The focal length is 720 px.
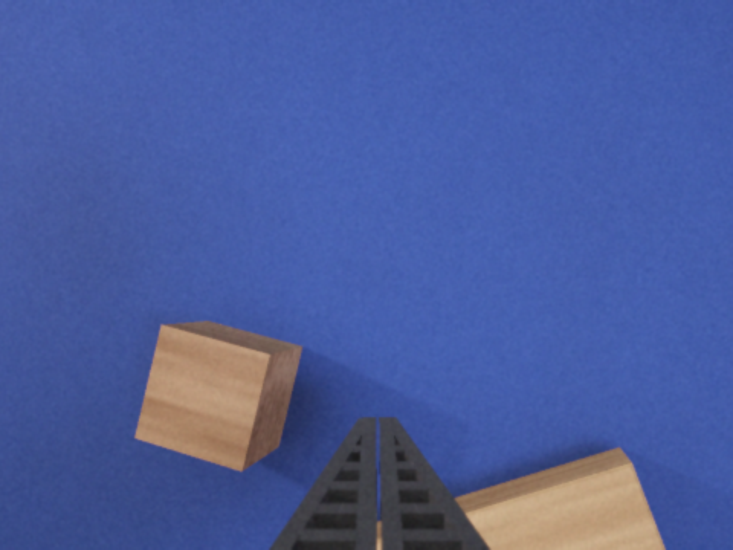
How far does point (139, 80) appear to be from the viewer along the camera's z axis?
236 millimetres

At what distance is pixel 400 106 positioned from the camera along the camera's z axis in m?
0.220

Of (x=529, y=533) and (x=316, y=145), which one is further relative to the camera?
(x=316, y=145)

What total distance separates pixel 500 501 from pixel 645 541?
0.037m

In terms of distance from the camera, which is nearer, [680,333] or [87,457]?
[680,333]

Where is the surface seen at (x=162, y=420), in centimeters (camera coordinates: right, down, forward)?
(-5.6, 4.0, 19.7)

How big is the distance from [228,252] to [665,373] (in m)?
0.135

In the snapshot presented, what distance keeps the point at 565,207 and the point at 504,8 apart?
6.2 centimetres

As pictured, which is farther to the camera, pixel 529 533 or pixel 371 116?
pixel 371 116

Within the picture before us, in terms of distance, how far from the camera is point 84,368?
0.778 ft

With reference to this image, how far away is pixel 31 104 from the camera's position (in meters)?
0.244

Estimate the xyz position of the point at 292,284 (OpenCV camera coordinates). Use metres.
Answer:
(-0.023, 0.003, 0.225)

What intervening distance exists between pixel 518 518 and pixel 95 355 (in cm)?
14.3

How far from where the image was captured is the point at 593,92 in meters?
0.210

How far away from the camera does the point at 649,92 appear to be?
8.14 inches

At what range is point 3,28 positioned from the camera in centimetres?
24.7

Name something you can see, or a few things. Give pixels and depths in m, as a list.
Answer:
- block (217, 393): 0.194 m

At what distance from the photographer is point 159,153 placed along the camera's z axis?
0.769 feet
